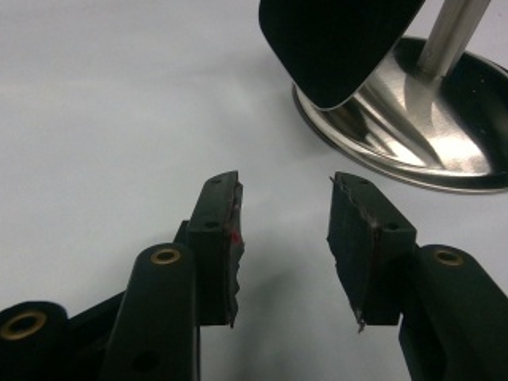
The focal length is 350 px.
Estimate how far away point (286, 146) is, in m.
0.173
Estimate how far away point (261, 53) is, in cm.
23.1
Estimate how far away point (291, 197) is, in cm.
15.2
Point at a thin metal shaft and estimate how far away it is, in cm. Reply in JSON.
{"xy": [442, 57], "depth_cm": 19.3}
